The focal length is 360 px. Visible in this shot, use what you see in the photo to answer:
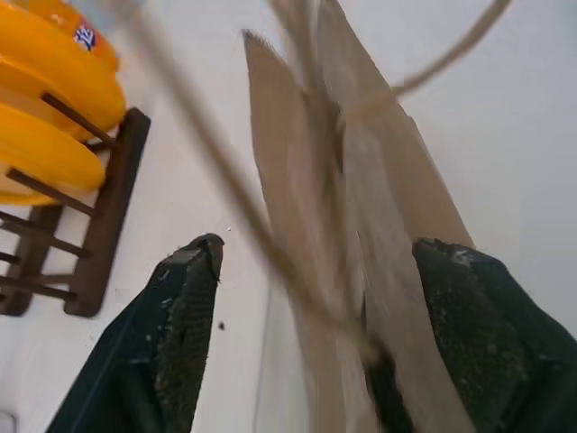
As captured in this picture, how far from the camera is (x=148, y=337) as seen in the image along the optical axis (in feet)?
0.204

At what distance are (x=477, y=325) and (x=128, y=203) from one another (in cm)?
31.9

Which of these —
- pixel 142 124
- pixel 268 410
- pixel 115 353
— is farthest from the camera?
pixel 142 124

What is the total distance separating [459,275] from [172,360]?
0.062 m

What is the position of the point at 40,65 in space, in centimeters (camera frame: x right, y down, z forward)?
(-17.9, -11.1, 25.3)

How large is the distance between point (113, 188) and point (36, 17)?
13.7 cm

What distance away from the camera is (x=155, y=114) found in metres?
0.368

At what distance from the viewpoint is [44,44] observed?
0.793 feet

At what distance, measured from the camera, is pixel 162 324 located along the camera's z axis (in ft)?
0.209

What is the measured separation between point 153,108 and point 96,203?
12.0cm

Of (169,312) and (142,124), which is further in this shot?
(142,124)

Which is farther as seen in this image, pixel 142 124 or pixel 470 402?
pixel 142 124

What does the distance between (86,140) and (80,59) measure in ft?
0.348

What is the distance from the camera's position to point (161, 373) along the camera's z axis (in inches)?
2.39

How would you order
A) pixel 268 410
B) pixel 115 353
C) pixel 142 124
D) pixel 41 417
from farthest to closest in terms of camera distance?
pixel 142 124 > pixel 41 417 > pixel 268 410 > pixel 115 353

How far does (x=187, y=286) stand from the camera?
7.3 centimetres

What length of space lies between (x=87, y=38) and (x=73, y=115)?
0.154 meters

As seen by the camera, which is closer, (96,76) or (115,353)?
(115,353)

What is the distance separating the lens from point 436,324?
8.8 cm

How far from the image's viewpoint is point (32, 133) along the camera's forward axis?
0.227m

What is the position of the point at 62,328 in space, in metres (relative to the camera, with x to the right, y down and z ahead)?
(-0.194, 0.094, 0.301)

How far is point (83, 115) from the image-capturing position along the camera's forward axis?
1.012ft

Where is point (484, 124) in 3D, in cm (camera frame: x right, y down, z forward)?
(11.9, -5.8, 21.5)
